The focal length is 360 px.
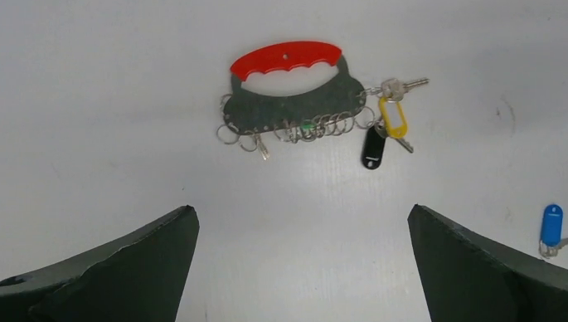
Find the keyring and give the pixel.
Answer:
[293, 104]

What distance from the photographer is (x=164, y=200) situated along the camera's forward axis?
15.43 inches

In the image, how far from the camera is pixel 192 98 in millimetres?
390

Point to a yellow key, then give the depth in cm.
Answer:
(394, 117), 38.8 cm

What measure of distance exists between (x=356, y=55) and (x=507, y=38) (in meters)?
0.175

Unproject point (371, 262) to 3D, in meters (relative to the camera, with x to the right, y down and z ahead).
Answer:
(0.098, 0.113, 0.392)

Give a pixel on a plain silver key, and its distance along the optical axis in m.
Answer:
[400,89], 0.388 m

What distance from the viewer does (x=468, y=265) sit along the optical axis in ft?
0.303

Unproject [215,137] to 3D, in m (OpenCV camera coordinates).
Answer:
(-0.073, -0.025, 0.391)

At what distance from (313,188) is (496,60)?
0.823 ft

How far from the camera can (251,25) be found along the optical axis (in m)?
0.388

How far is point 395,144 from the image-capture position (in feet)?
1.280

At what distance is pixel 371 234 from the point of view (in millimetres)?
392

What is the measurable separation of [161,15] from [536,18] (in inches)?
16.32

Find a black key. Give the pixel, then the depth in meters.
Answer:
[373, 148], 0.387 meters

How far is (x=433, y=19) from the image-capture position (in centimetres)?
38.7

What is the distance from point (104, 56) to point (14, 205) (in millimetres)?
183

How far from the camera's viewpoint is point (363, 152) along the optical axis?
0.387 m
